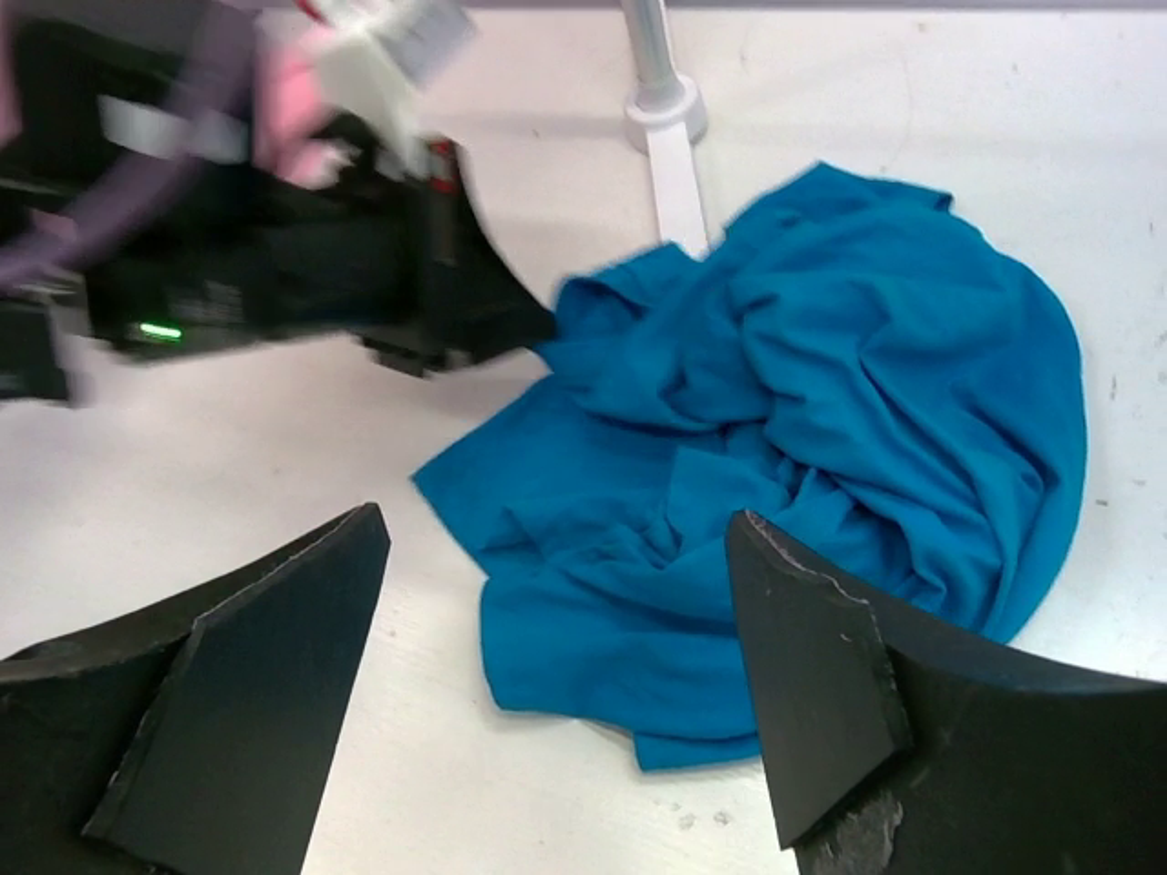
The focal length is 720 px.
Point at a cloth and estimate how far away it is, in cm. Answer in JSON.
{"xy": [861, 378], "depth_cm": 31.6}
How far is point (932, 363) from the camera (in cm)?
34.5
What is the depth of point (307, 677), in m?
0.109
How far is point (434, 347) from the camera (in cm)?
30.5
